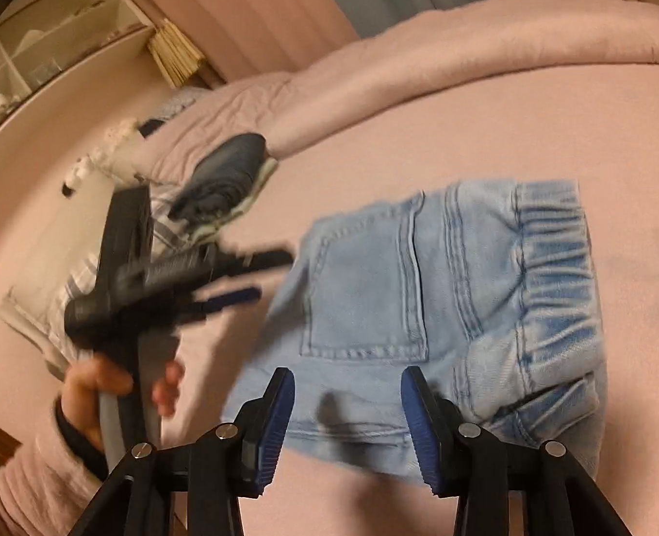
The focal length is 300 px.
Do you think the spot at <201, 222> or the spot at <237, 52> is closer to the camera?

The spot at <201, 222>

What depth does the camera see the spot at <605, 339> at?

11.5 cm

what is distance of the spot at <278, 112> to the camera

97.4 cm

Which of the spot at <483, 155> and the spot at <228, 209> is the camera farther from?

The spot at <228, 209>

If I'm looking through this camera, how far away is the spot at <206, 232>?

63.0 cm

